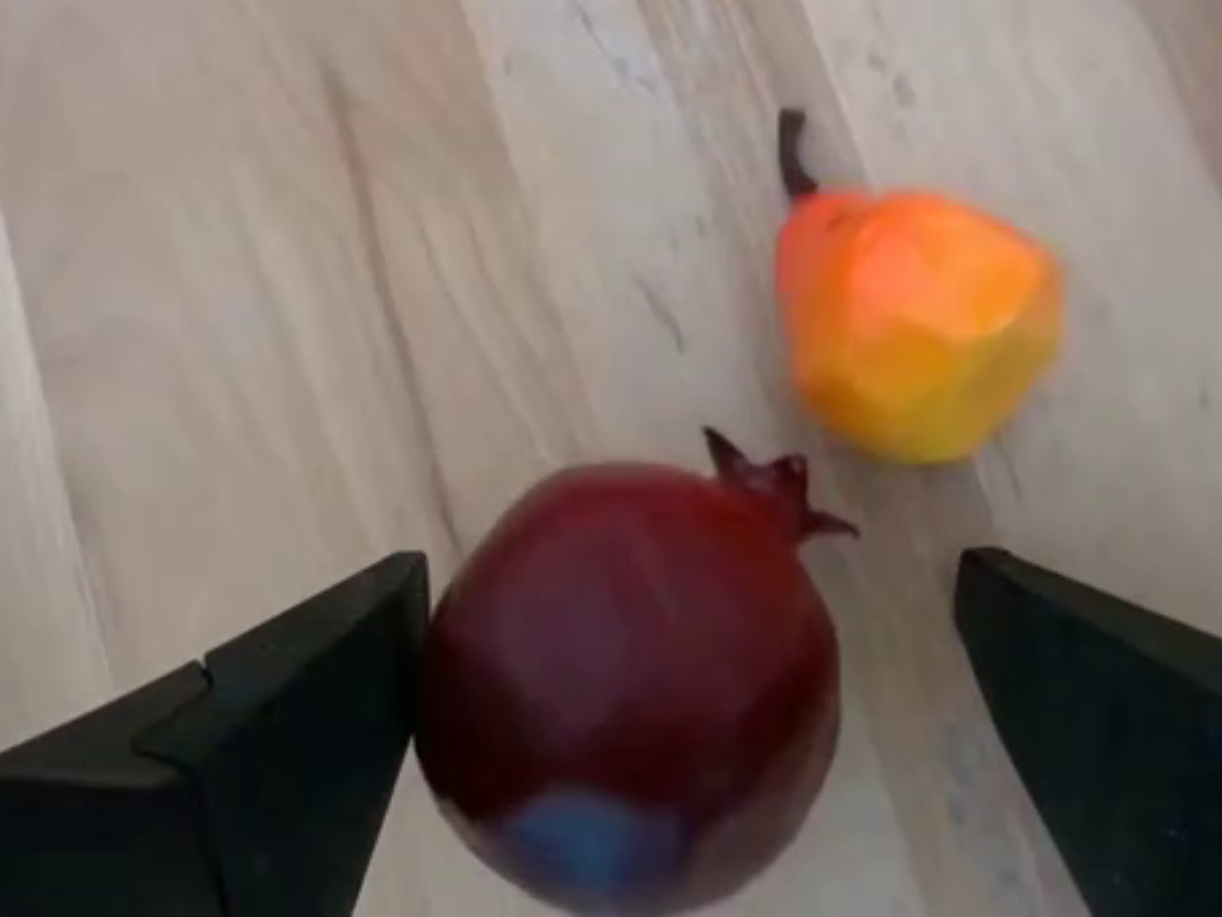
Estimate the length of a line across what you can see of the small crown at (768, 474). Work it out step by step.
Actual size: about 2.3 cm
Edge pixels: (711, 427), (842, 535)
Apparent size = sqrt((842 - 711)^2 + (535 - 427)^2) = 170 px
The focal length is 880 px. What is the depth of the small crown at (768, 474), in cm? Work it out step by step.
Distance = focal length * actual size / apparent size = 880 * 2.3 / 170 = 11.9 cm
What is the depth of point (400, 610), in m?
0.09
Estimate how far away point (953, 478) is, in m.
0.11
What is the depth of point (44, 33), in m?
0.15
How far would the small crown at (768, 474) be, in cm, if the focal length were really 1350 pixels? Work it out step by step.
Distance = focal length * actual size / apparent size = 1350 * 2.3 / 170 = 18.3 cm
